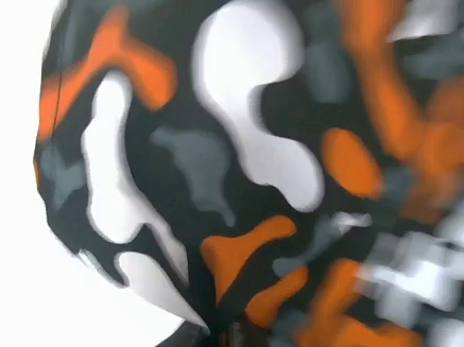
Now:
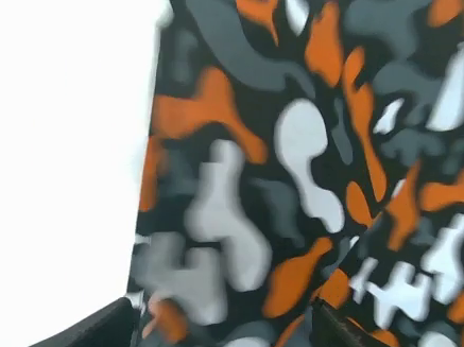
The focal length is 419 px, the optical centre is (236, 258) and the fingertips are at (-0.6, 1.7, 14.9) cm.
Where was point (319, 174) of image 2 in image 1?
[273, 113]
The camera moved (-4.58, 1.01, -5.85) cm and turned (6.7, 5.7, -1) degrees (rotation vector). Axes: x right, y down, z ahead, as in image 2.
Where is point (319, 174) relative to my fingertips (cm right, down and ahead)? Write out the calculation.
Same point in image 1: (273, 113)
Lens distortion: small
With the camera's turn undone = (273, 113) rotated by (-6.7, -5.7, 1) degrees = (233, 167)
Disparity in x = 233 − 319 = -86 px
Pixels from centre = 233 − 236 = -3 px
Depth = (focal length × move right − pixels from centre × move ahead) / disparity = (419 × (-4.58) − (-3) × (-5.85)) / (-86) = (-1919.02 − 17.55) / (-86) = -1936.57 / (-86) = 22.5 cm
Right of the camera = (x − centre x) × depth / focal length = (319 − 236) × 22.5 / 419 = 4.5 cm
Down from the camera = (y − centre y) × depth / focal length = (174 − 258) × 22.5 / 419 = -4.5 cm
From the fingertips = (right, down, depth) − fingertips = (4.5, -4.5, 22.5) − (-0.6, 1.7, 14.9) = (5.1, -6.2, 7.6) cm
Would the fingertips close on that exact spot? no
